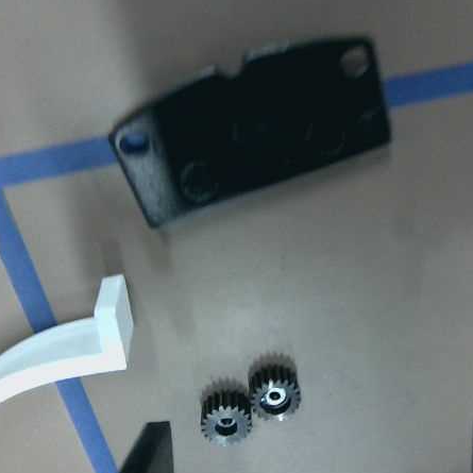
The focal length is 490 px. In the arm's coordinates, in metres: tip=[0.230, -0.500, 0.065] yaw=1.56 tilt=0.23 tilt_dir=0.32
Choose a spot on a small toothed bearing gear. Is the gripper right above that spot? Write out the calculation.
Small toothed bearing gear: pixel (274, 389)
Going straight down, the gripper lands at: (302, 352)
Error right in the image ≈ -0.012 m
Error up in the image ≈ -0.012 m
Image right, in the arm's axes = (cos(yaw), sin(yaw)) = (cos(1.56), sin(1.56)) = (0.011, 1.000)
Image up, in the arm's axes = (-sin(yaw), cos(yaw)) = (-1.000, 0.011)
Move = error right × image right + error up × image up = -0.012 × (0.011, 1.000) + (-0.012) × (-1.000, 0.011) = (0.012, -0.012) m
Target = tip + move = (0.230, -0.500) + (0.012, -0.012) = (0.242, -0.512) m
Length of the move = √(0.012² + (-0.012)²) = 0.017 m
Lined up (within 0.02 m)? 0.017 < 0.02, so yes
